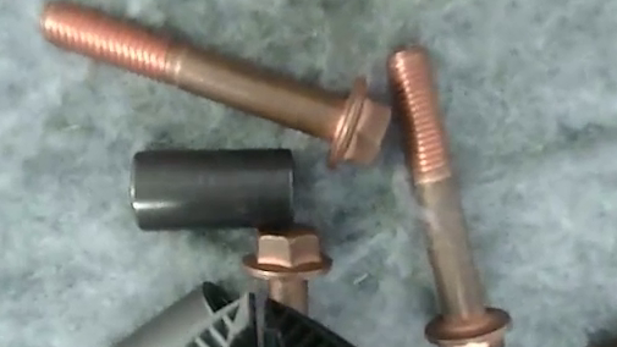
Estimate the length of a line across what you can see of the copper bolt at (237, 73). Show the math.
Actual size ≈ 6.8 cm
Endpoints: (85, 7), (383, 137)
Size in pixels = √((383 − 85)² + (137 − 7)²) = 325 px
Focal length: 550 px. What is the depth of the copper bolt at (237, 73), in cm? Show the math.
Distance from the camera = focal length × actual size ÷ size in pixels = 550 × 6.8 ÷ 325 = 11.5 cm
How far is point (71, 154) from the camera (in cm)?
12.6
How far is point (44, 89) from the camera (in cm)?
12.3
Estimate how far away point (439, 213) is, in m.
0.126
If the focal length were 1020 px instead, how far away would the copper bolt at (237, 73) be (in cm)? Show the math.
Distance from the camera = focal length × actual size ÷ size in pixels = 1020 × 6.8 ÷ 325 = 21.3 cm
